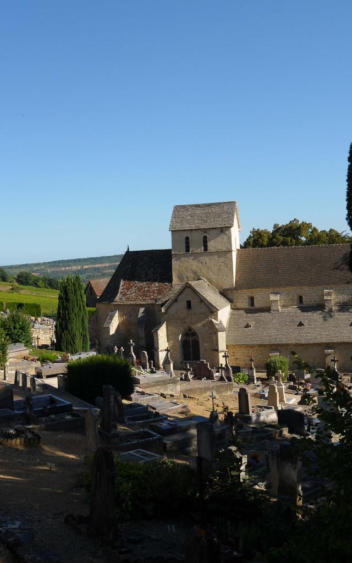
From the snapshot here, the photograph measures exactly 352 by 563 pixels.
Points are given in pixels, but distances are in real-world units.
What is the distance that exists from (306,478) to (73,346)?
26.6 meters

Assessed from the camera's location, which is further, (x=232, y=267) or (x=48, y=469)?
(x=232, y=267)

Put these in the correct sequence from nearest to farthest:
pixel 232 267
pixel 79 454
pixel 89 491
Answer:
pixel 89 491, pixel 79 454, pixel 232 267

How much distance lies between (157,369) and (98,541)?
2455 cm

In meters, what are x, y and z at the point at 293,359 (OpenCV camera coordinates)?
(7.00, 4.64, 32.12)

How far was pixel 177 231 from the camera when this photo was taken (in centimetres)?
3716

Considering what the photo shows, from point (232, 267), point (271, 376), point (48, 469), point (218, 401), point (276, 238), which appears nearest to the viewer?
point (48, 469)

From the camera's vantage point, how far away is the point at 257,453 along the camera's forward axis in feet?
52.9

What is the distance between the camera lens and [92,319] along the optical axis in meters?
41.4

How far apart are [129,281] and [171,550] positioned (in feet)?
97.4

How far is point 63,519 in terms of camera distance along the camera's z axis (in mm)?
9805

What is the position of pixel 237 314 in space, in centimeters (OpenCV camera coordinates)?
(409, 218, 3591)

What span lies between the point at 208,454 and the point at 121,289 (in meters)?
25.7

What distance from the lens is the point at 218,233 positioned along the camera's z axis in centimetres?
3653

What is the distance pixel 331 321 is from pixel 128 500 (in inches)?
996

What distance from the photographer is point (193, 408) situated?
23391 millimetres

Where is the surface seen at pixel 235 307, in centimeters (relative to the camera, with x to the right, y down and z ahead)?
(405, 173, 3653)

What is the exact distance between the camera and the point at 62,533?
9188 mm

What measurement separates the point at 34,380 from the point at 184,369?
12.1m

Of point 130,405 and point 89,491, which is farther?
point 130,405

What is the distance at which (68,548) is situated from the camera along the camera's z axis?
28.5 ft

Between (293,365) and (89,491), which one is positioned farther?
(293,365)

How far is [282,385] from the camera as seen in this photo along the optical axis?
89.3ft
